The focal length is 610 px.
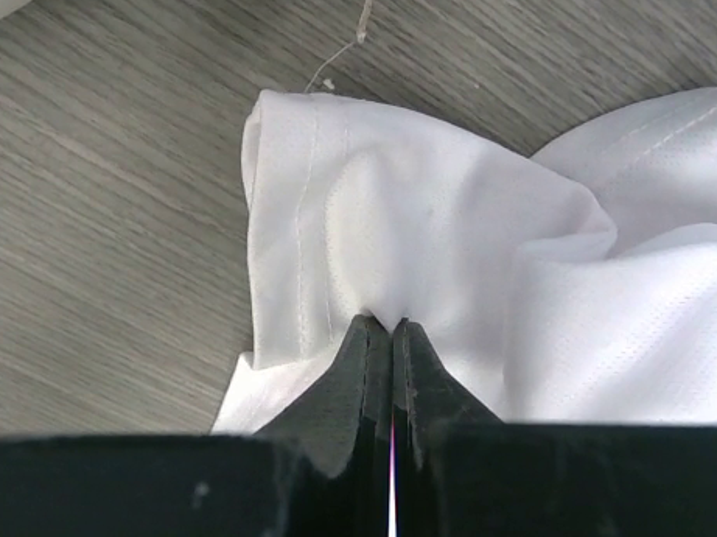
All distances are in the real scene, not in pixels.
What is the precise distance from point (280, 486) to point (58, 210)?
152mm

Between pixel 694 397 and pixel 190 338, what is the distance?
14.1 centimetres

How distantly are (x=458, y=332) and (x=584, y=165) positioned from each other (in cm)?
5.5

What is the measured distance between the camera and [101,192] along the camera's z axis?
0.162 metres

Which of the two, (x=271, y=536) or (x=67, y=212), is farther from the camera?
(x=67, y=212)

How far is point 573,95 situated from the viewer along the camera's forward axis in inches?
6.00

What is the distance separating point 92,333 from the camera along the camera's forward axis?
0.574 ft

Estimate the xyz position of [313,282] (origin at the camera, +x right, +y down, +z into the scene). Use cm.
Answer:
(-1.1, 0.4, 16.0)

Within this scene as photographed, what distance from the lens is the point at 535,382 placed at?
0.160 m

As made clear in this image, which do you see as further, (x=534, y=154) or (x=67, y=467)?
(x=534, y=154)

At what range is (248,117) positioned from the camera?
155 millimetres

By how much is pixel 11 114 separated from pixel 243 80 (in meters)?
0.058

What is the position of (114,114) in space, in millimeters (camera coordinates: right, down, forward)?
(-60, -38, 155)

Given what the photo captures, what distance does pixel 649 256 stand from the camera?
5.96 inches

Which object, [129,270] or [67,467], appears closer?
[67,467]

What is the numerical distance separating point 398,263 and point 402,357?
0.144ft

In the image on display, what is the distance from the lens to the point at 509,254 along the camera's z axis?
159 millimetres

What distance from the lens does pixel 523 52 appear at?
0.149 m

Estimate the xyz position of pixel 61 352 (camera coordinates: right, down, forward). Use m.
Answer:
(-0.083, 0.024, 0.177)

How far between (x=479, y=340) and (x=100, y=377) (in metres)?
0.108

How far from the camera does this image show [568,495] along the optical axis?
31mm
